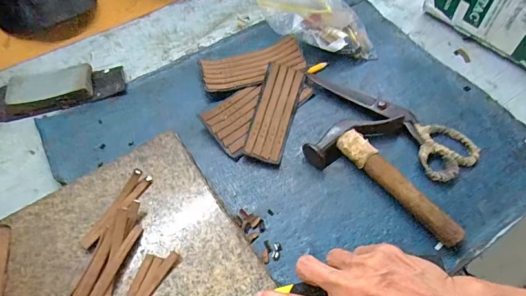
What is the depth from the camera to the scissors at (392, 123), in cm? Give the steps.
Edges: (310, 81), (471, 140)
Actual size across the view ~ 21.3 cm
Size in pixels = sqrt((471 - 310)**2 + (140 - 81)**2) = 171 px
Focal length ~ 370 px
Distance from the camera = focal length * actual size / size in pixels = 370 * 21.3 / 171 = 46.1 cm
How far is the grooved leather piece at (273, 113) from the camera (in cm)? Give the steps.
Edges: (289, 67), (260, 160)
Actual size across the view ~ 12.2 cm
Size in pixels = sqrt((289 - 260)**2 + (160 - 67)**2) = 97 px
Distance from the camera = focal length * actual size / size in pixels = 370 * 12.2 / 97 = 46.5 cm
